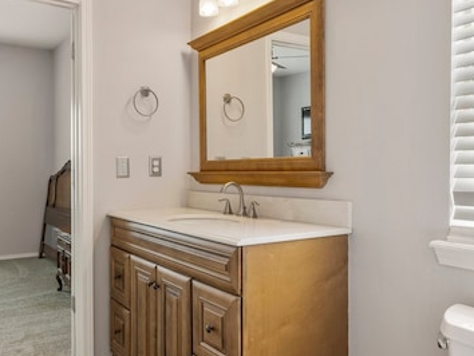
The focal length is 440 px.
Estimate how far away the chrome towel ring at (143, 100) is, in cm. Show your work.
Endpoints: (145, 86), (145, 118)
Real size: about 18.9 cm
Apparent size = 118 - 86 = 32 px
Distance from the camera = focal length * real size / apparent size = 440 * 18.9 / 32 = 259.9 cm
